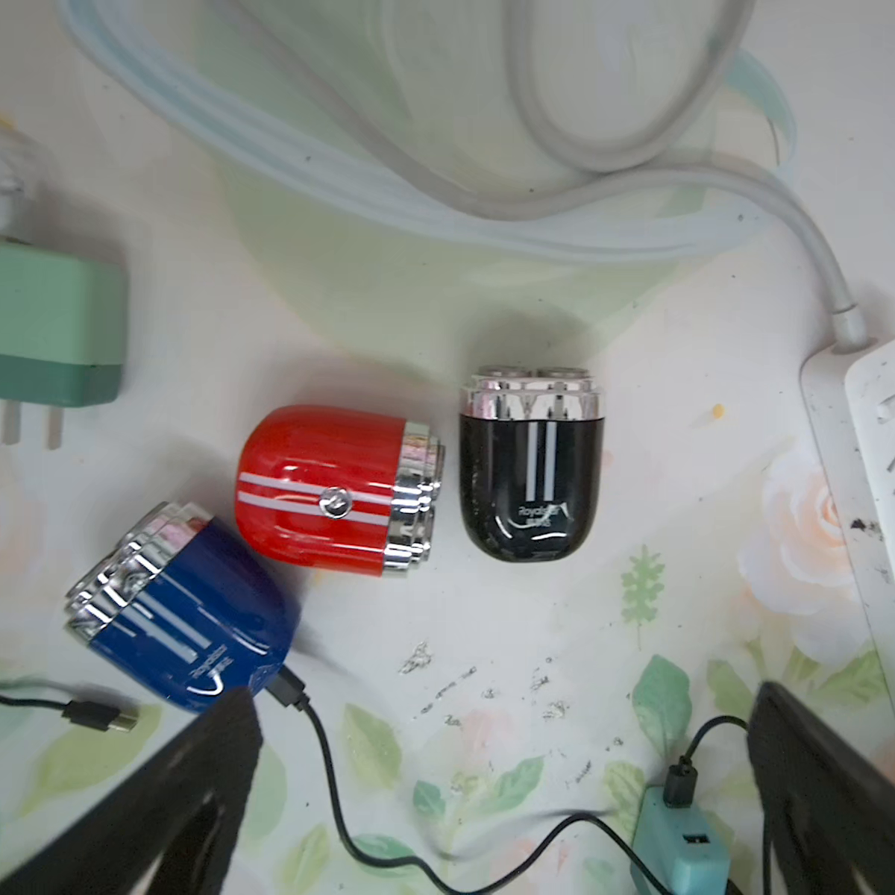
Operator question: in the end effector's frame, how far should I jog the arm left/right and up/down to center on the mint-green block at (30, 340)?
left 5.9 inches, then up 1.6 inches
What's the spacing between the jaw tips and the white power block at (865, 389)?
8.2 inches
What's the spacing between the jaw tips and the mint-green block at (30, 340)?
7.0 inches
